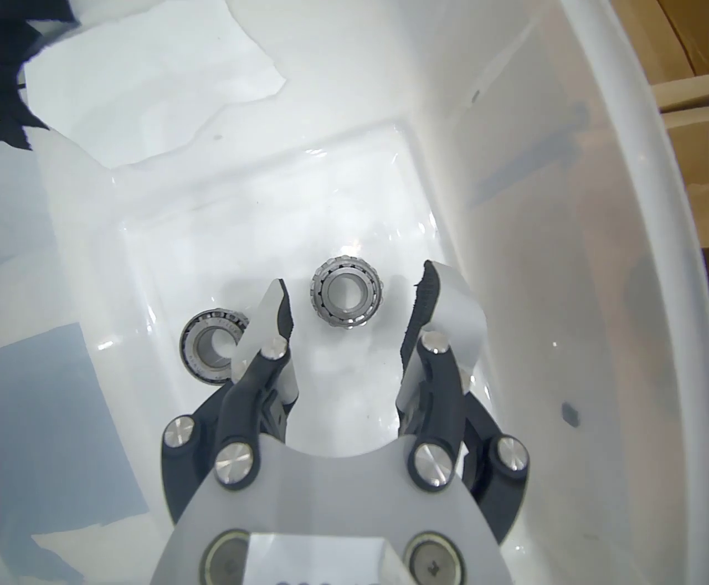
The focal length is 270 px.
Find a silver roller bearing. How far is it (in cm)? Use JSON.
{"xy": [345, 287], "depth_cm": 14.2}
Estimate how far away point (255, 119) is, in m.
0.110
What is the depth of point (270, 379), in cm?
7.8
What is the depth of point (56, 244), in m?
0.130
